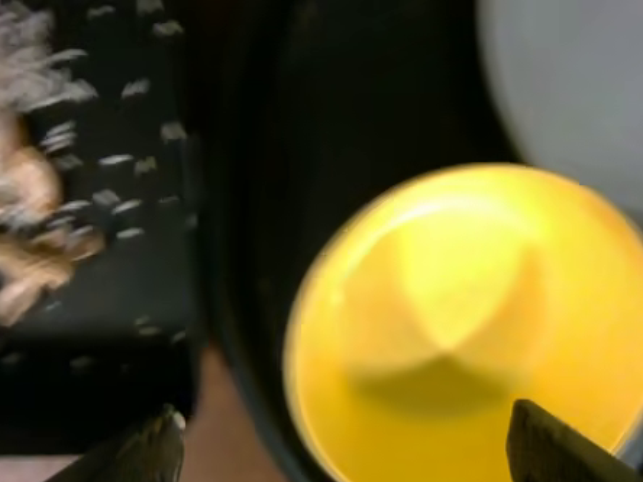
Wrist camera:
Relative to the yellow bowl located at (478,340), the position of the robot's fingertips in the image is lower.
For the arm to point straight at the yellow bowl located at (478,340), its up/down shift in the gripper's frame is 4.1 cm down.
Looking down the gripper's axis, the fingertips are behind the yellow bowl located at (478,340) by 8.8 cm.
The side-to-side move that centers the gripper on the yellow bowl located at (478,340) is 5.4 cm right.
